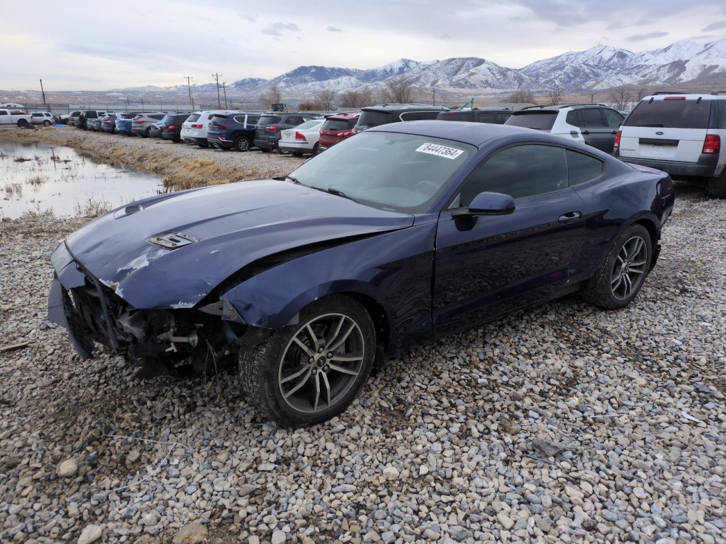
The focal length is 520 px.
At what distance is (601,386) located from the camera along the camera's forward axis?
11.5 feet

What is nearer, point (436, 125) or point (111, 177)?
point (436, 125)

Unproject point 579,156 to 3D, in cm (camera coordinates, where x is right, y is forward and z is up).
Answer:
(176, 420, 94)

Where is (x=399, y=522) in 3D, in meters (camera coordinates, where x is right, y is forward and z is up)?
(0.17, 2.39, -1.16)

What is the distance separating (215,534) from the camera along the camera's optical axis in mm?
2326

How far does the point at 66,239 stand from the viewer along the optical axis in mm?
3354

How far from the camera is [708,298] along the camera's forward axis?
496 cm

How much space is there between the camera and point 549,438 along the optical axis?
2.96m

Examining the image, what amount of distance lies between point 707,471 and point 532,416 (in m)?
0.91

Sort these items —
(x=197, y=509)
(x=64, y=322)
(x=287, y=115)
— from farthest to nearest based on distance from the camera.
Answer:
(x=287, y=115) → (x=64, y=322) → (x=197, y=509)

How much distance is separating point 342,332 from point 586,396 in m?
1.72

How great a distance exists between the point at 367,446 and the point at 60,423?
5.91 feet

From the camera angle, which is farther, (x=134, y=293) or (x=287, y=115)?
(x=287, y=115)

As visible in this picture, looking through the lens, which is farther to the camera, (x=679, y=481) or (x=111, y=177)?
(x=111, y=177)

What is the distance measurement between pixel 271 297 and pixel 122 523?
4.01 ft

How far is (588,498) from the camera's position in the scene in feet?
8.34

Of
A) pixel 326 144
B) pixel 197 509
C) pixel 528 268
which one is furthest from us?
pixel 326 144

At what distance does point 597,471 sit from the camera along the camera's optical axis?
2715 mm

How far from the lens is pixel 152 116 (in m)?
31.8

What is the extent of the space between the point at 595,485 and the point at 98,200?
12.7 meters

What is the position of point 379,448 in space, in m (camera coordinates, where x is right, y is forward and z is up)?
(0.09, 2.86, -0.98)

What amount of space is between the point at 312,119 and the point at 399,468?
2041cm

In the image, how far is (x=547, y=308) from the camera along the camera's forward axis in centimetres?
473
